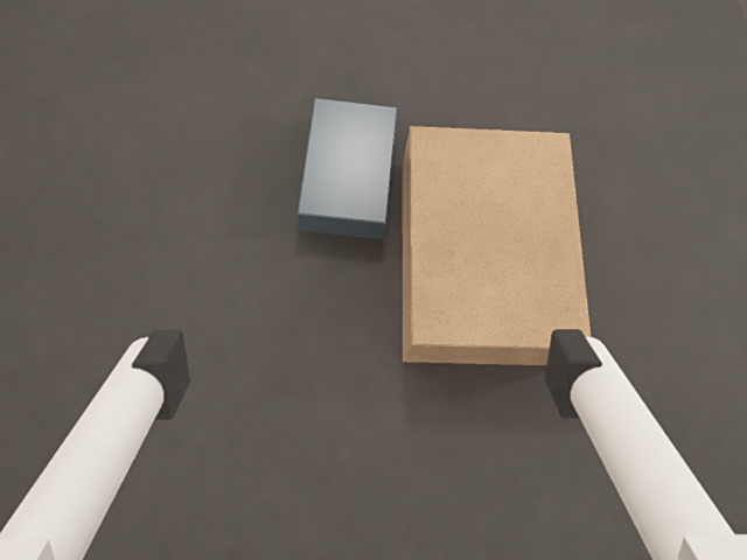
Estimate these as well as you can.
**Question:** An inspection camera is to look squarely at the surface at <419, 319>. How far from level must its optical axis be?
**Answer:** 89°.

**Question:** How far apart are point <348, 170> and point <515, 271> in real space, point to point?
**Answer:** 11 cm.

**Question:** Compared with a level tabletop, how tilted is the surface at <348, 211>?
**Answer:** 1°.

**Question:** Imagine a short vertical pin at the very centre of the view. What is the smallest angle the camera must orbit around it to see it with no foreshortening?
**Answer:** 71°.

